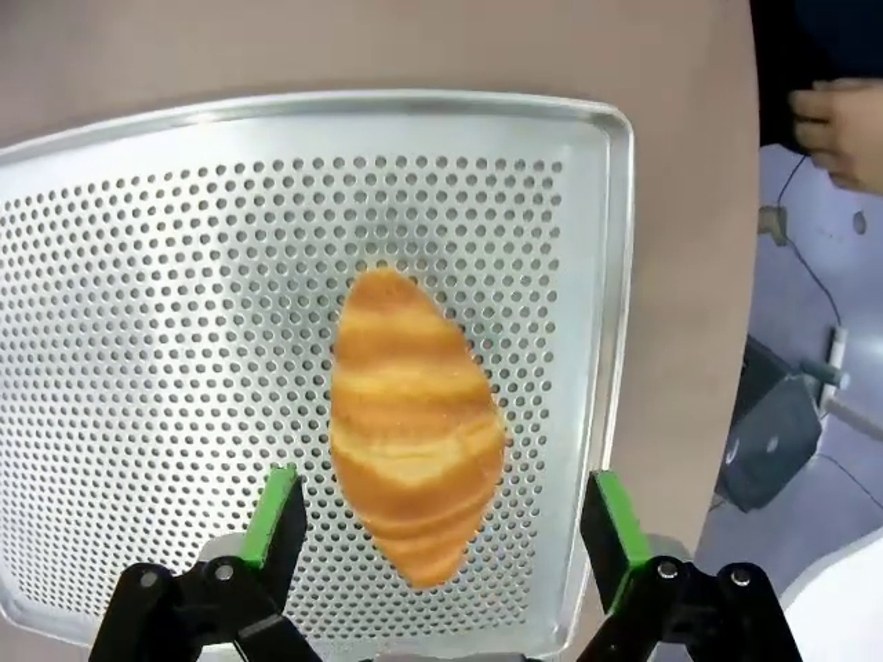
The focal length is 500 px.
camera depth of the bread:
7 in
